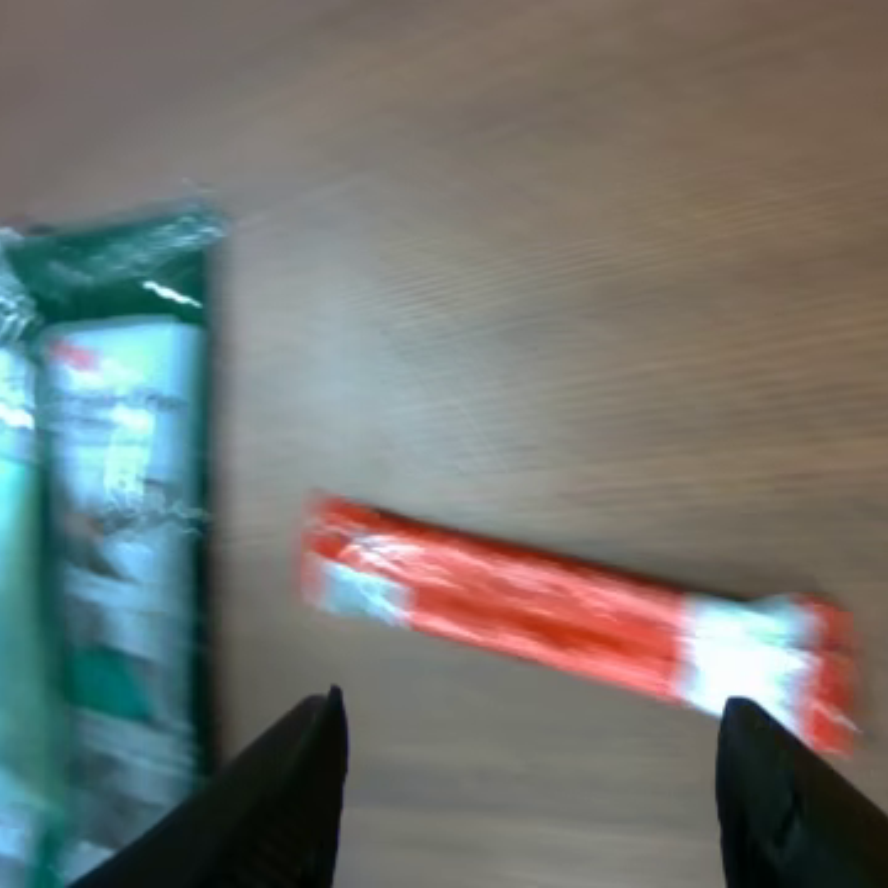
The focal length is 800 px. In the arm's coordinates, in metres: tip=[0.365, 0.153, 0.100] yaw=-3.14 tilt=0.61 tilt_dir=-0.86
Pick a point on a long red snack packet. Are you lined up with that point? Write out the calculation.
Long red snack packet: pixel (694, 649)
Where the gripper would land if lowered vertically: (711, 598)
Error right in the image ≈ -0.003 m
Error up in the image ≈ -0.012 m
Image right, in the arm's axes = (cos(yaw), sin(yaw)) = (cos(-3.14), sin(-3.14)) = (-1.000, -0.002)
Image up, in the arm's axes = (-sin(yaw), cos(yaw)) = (0.002, -1.000)
Move = error right * image right + error up * image up = -0.003 * (-1.000, -0.002) + (-0.012) * (0.002, -1.000) = (0.003, 0.012) m
Target = tip + move = (0.365, 0.153) + (0.003, 0.012) = (0.368, 0.165) m
Distance to move = sqrt(0.003^2 + 0.012^2) = 0.012 m
Lined up (within 0.02 m)? 0.012 < 0.02, so yes
